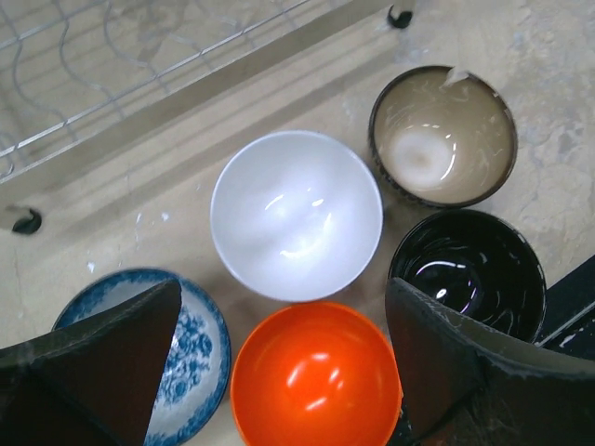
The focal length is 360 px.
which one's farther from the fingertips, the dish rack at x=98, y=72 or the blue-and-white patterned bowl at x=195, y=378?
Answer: dish rack
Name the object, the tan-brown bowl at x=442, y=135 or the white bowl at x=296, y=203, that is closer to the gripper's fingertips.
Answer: white bowl
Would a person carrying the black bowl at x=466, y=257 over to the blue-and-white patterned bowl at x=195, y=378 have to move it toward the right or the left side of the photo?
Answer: left
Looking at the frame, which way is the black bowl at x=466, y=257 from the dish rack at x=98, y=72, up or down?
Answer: down
